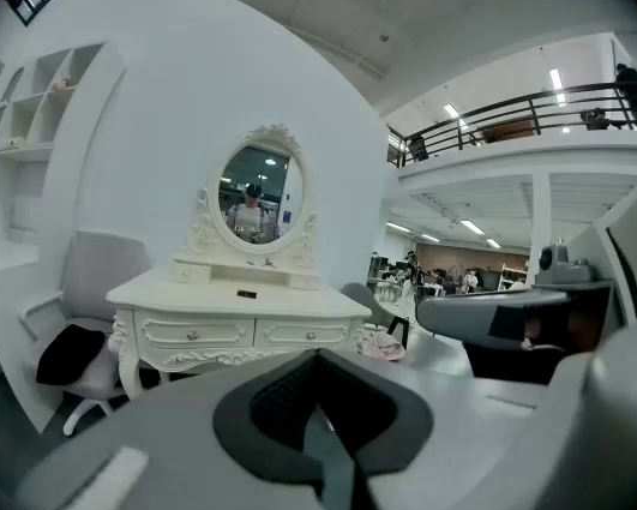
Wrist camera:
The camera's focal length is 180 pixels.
viewer distance to the spot at pixel x=184, y=269 = 0.62 m
nearer the camera, the spot at pixel x=462, y=148 or the spot at pixel x=424, y=119 = The spot at pixel x=462, y=148
the spot at pixel x=253, y=183 depth from viewpoint = 0.90 m
the spot at pixel x=253, y=183 → the spot at pixel x=424, y=119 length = 4.61 m
